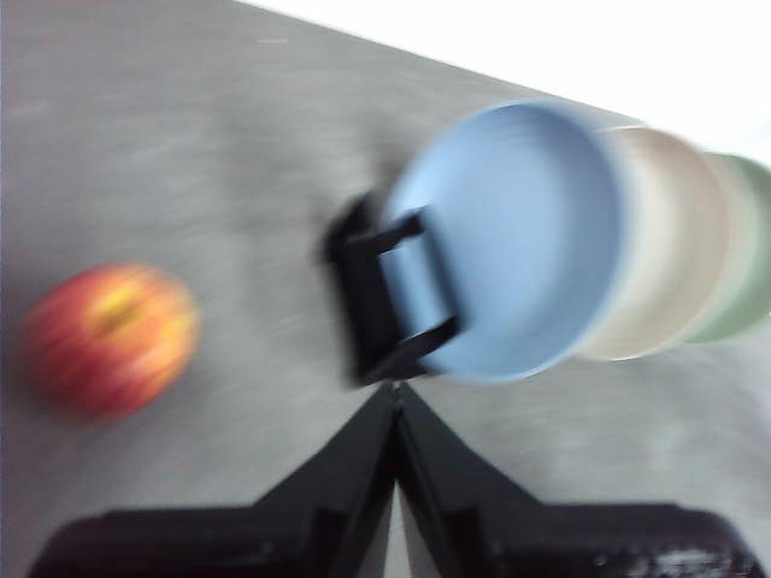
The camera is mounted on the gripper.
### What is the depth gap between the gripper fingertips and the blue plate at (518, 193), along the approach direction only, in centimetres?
32 centimetres.

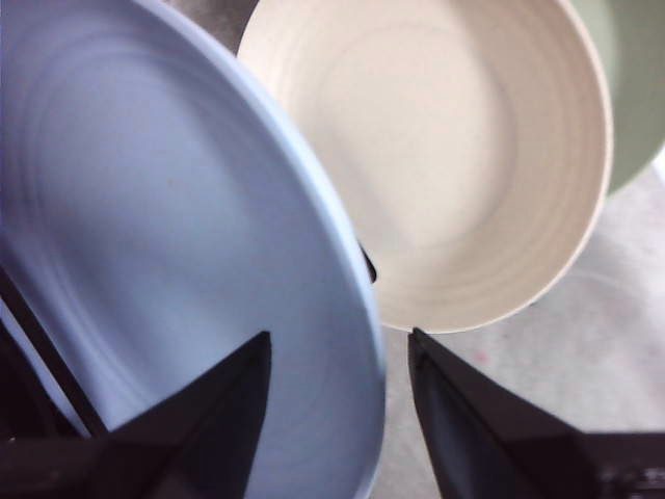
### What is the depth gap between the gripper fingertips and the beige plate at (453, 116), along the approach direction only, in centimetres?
14 centimetres.

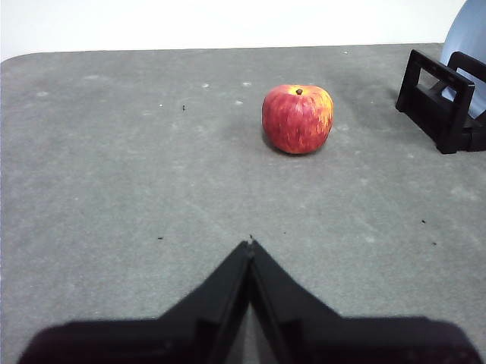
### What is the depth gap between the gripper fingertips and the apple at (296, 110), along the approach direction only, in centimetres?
24 centimetres.

